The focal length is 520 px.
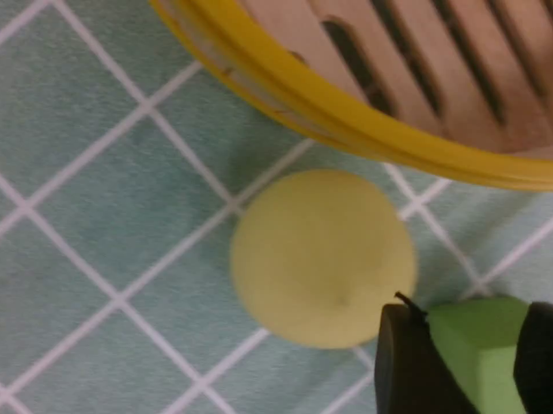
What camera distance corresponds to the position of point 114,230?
0.531 ft

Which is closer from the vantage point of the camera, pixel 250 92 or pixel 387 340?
pixel 387 340

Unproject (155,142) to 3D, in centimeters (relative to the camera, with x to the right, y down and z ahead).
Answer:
(-3.7, -2.0, 15.9)

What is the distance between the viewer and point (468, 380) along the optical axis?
0.152m

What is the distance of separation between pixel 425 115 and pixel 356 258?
51 millimetres

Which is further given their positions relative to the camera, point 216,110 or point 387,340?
point 216,110

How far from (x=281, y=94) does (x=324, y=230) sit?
1.86 inches

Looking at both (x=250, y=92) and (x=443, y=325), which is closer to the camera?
(x=250, y=92)

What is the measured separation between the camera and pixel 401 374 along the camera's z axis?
90mm

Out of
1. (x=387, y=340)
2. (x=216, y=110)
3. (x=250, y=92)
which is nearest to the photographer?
(x=387, y=340)

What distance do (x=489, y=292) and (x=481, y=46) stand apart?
0.269 feet

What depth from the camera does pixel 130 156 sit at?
159 millimetres

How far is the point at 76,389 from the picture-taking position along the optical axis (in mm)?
168

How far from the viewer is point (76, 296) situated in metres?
0.164

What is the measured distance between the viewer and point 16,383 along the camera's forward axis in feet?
0.543

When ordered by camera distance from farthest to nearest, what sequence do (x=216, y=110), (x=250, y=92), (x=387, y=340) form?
(x=216, y=110)
(x=250, y=92)
(x=387, y=340)

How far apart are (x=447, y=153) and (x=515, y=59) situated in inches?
2.94

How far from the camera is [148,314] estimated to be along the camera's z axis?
0.549 feet

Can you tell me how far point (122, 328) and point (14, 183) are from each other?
56mm

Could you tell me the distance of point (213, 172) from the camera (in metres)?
0.163

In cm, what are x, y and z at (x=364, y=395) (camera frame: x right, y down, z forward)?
(3.1, 6.6, 18.2)

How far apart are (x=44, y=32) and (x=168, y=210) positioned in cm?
6.2

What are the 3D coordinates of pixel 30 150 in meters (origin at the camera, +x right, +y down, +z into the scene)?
(-0.073, -0.017, 0.155)
